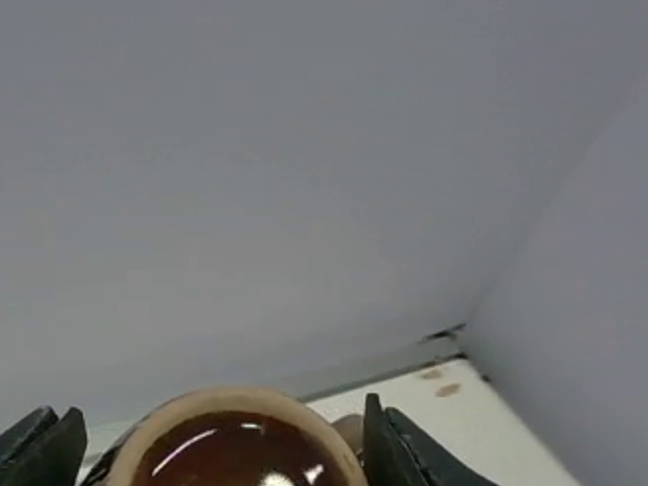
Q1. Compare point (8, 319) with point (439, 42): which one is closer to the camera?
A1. Point (8, 319).

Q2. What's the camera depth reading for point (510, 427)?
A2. 64 cm.

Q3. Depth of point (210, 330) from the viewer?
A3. 50 cm.

